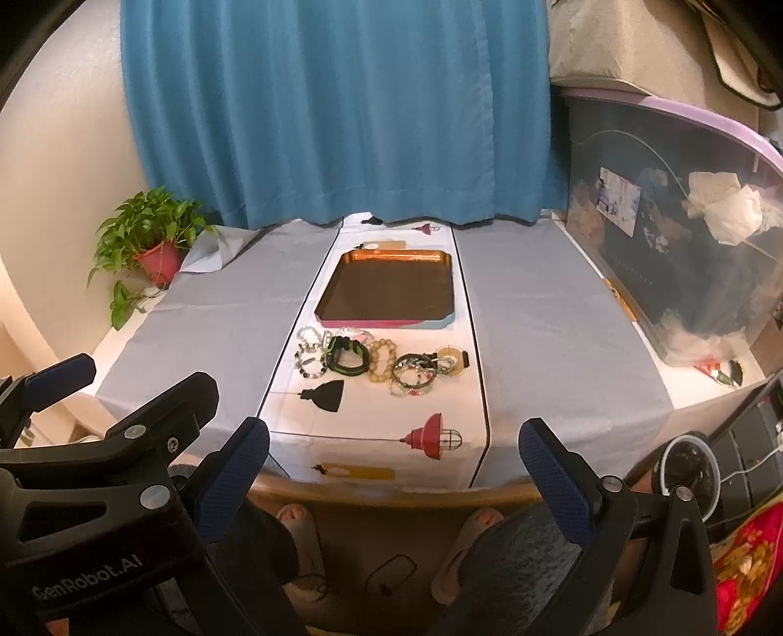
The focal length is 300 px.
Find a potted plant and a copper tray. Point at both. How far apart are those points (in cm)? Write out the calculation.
Potted plant: pixel (153, 230), depth ≈ 62.0 cm
Copper tray: pixel (376, 288), depth ≈ 61.5 cm
Gap in the image plane ≈ 67.5 cm
Depth gap = 62.0 - 61.5 = 0.5 cm
Straight-line distance = sqrt(gap in the image plane^2 + depth gap^2) = sqrt(67.5^2 + 0.5^2) = 67.5 cm
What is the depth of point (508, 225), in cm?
80.1
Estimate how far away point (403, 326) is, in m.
0.516
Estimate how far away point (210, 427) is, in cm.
39.3
